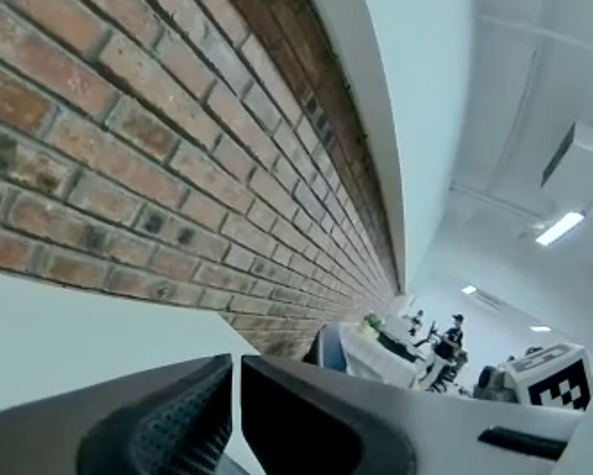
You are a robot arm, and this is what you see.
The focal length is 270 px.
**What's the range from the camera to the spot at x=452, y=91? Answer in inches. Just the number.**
52.2

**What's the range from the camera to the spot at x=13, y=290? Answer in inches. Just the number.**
8.7

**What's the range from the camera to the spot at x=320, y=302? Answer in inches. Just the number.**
53.0

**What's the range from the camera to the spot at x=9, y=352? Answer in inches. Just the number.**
6.2

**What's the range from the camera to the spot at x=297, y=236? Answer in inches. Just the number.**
33.3

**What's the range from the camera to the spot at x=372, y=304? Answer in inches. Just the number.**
113.1

